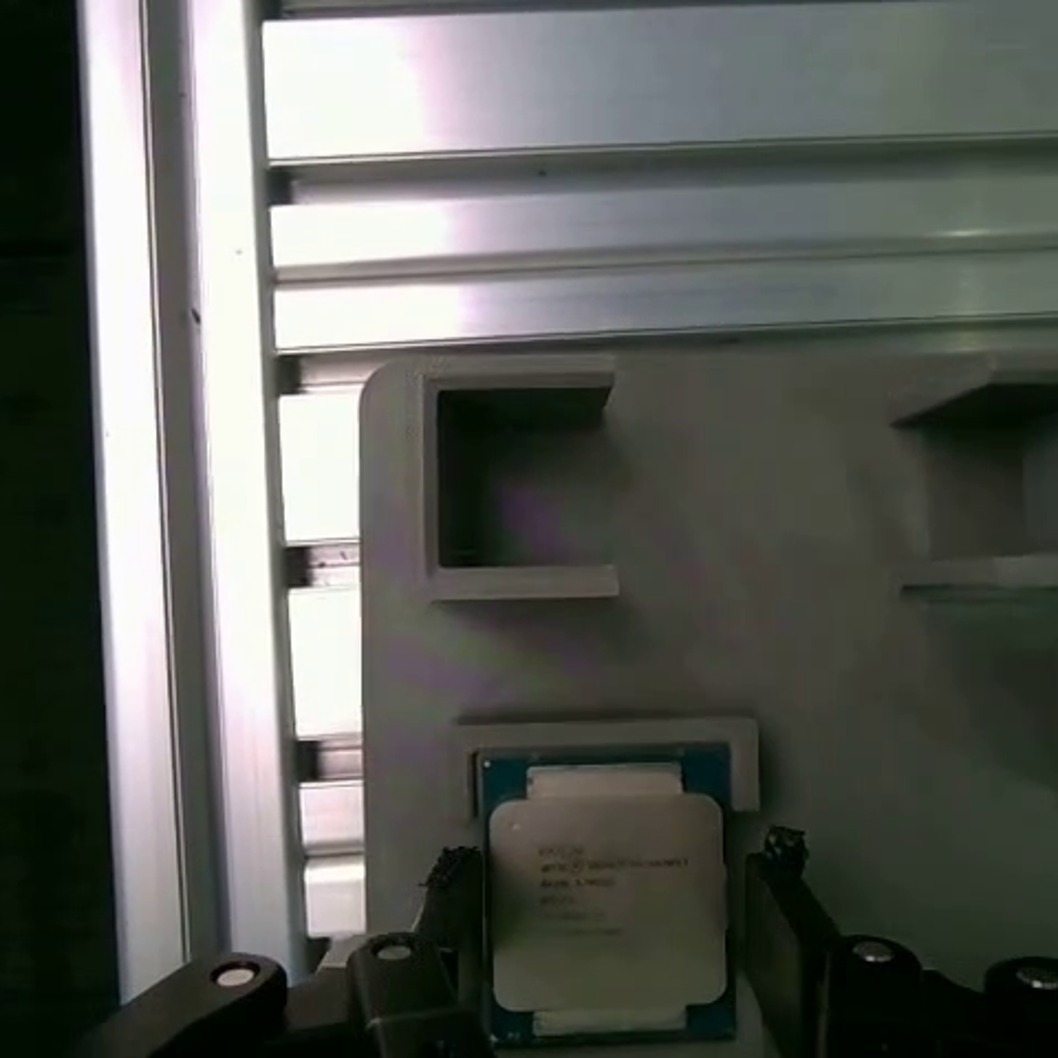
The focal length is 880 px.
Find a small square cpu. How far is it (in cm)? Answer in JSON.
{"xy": [605, 849], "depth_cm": 15.8}
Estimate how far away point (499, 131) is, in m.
0.18
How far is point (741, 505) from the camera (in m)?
0.18
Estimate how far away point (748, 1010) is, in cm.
16.2
